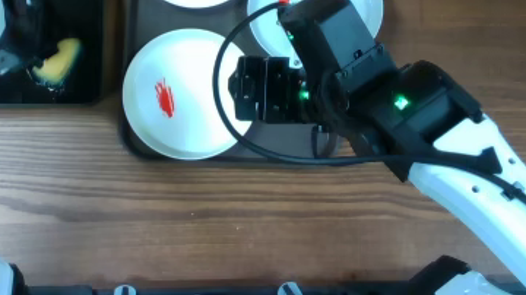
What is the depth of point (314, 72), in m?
0.577
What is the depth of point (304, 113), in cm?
64.8
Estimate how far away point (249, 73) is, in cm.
67.0
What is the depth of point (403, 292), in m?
0.709
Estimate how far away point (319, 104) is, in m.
0.624
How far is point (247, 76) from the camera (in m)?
0.670
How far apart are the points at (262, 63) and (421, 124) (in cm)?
21.3
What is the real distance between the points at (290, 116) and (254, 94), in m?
0.041
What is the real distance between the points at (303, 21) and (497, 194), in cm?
19.7
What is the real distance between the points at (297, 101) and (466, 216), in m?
0.206
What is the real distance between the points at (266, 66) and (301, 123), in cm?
6.8
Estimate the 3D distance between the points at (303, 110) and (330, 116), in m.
0.049
